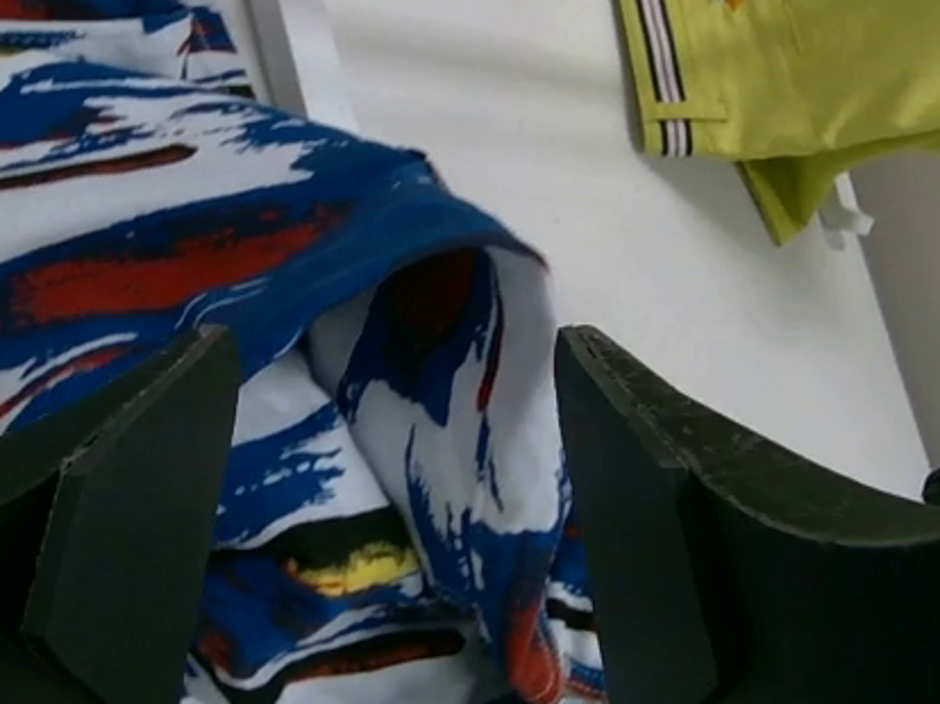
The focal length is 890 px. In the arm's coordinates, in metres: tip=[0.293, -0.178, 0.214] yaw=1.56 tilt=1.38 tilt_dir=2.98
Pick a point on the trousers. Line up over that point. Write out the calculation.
Trousers: at (37, 210)
Spot straight below the gripper: (48, 503)
Offset right in the image ≈ -0.029 m
Offset up in the image ≈ 0.086 m
Image right, in the arm's axes = (cos(yaw), sin(yaw)) = (cos(1.56), sin(1.56)) = (0.011, 1.000)
Image up, in the arm's axes = (-sin(yaw), cos(yaw)) = (-1.000, 0.011)
Move = offset right × image right + offset up × image up = -0.029 × (0.011, 1.000) + 0.086 × (-1.000, 0.011) = (-0.086, -0.028) m
Target = tip + move = (0.293, -0.178) + (-0.086, -0.028) = (0.207, -0.206) m
Distance to move = √((-0.086)² + (-0.028)²) = 0.090 m
Lined up before the move (within 0.02 m)? 0.090 ≥ 0.02, so no
